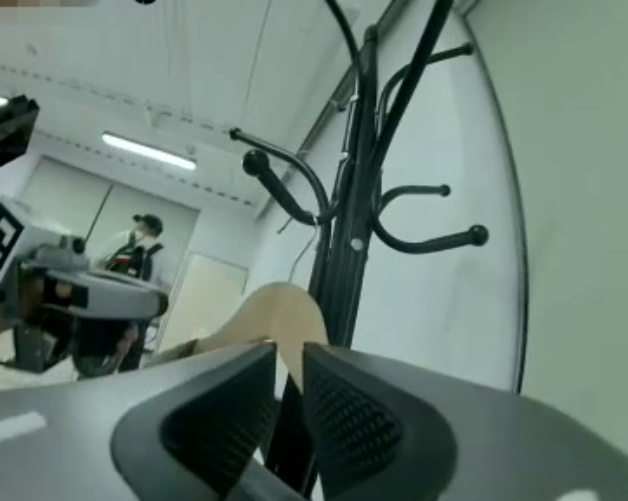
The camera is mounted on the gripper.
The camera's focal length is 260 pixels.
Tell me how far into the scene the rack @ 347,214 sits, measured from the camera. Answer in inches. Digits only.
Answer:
10.2
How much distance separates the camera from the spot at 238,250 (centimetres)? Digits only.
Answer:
432.0
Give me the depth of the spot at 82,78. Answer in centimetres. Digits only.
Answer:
182.2
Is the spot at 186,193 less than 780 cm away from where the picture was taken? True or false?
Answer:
True.
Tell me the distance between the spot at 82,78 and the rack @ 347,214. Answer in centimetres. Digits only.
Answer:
343.3
